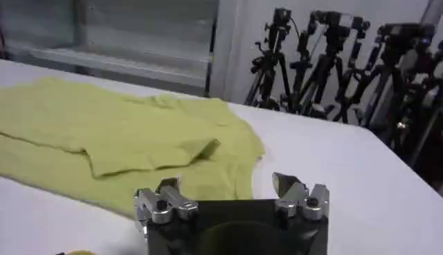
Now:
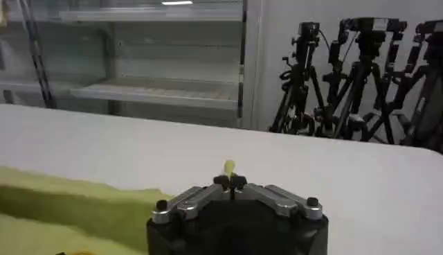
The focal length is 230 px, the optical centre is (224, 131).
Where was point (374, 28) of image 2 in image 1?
[340, 23]
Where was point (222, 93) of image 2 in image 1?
[194, 71]
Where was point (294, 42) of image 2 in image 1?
[267, 28]
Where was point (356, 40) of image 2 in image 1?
[325, 33]
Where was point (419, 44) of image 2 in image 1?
[378, 45]
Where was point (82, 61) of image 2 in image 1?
[46, 21]
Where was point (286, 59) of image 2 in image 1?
[259, 44]
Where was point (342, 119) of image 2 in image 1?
[305, 107]
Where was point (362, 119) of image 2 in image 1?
[323, 109]
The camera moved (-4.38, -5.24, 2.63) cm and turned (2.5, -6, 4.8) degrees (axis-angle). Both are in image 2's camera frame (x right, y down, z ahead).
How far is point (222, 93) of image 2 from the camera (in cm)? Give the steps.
In image 1: (194, 71)
Lens distortion: small
With the camera's turn undone = (194, 71) rotated by (-2.5, 6, -4.8) degrees = (214, 84)
Parallax in y = 84 - 93 = -9 px, too small to triangulate
Depth by eye ≈ 116.3 cm
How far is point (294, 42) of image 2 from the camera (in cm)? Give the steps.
In image 1: (267, 28)
Lens distortion: small
With the camera's turn undone = (267, 28) rotated by (-2.5, 6, -4.8) degrees = (283, 33)
Parallax in x = 283 - 294 = -11 px
Pixels from centre = 283 - 224 = 59 px
Depth = (focal length × move right - pixels from centre × move ahead) / parallax = (230 × (-4.38) - 59 × 2.63) / (-11) = (-1007.4 - 155.17) / (-11) = -1162.57 / (-11) = 105.7 cm
